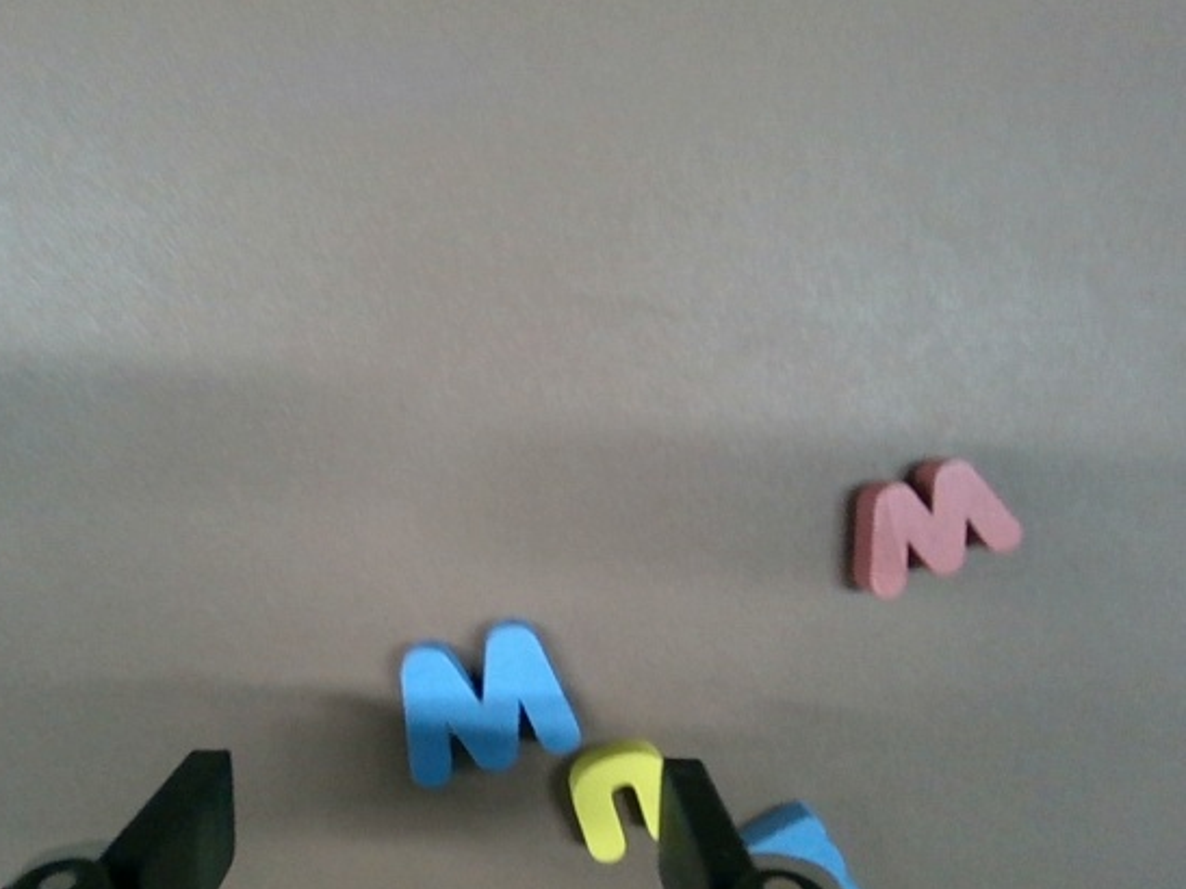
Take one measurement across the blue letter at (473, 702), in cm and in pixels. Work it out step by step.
Physical size: about 3.5 cm
Endpoints: (405, 720), (560, 681)
Apparent size = sqrt((560 - 405)^2 + (720 - 681)^2) = 160 px
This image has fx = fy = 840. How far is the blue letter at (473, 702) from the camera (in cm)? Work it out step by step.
Depth = focal length * physical size / apparent size = 840 * 3.5 / 160 = 18.4 cm
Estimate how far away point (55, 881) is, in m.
0.107
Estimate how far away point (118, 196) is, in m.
0.173
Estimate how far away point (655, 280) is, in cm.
18.0
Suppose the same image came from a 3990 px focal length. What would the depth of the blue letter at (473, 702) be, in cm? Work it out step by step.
Depth = focal length * physical size / apparent size = 3990 * 3.5 / 160 = 87.3 cm
